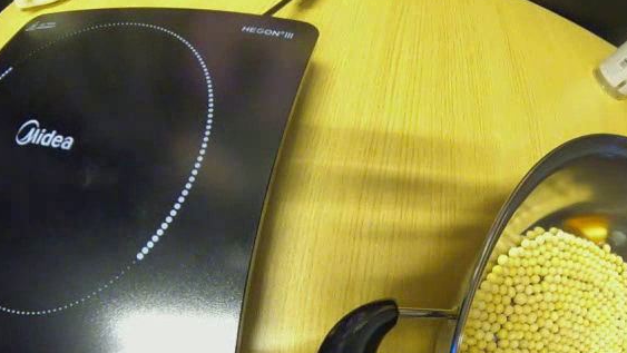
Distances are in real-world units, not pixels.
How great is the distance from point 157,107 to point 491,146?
8.91 inches

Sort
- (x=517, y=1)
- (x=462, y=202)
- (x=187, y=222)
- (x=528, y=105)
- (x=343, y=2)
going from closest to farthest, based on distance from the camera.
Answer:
(x=187, y=222), (x=462, y=202), (x=528, y=105), (x=343, y=2), (x=517, y=1)

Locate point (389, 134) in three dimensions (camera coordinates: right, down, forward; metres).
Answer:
(0.050, -0.033, 0.236)

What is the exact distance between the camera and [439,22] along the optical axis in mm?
317

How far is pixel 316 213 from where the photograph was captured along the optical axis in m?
0.201

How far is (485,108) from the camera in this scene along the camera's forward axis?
0.860ft

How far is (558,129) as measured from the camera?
265mm

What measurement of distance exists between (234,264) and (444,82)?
0.230 meters

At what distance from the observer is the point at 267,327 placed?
16.7 centimetres

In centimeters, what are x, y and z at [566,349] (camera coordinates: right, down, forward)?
(13.9, 10.9, 14.0)

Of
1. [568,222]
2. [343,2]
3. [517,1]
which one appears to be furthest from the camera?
[517,1]

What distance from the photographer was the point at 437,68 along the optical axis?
0.911 feet

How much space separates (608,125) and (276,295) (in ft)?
1.238

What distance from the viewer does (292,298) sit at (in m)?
0.177

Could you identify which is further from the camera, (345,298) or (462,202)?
(462,202)

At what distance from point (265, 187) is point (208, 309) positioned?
63mm

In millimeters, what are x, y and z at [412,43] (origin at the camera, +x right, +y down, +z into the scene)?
(82, -137, 291)

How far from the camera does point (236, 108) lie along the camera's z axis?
0.176m

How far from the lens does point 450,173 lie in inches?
8.90

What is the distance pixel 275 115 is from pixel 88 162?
100mm

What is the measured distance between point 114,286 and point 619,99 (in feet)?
1.712

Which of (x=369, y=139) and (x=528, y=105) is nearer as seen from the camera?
(x=369, y=139)
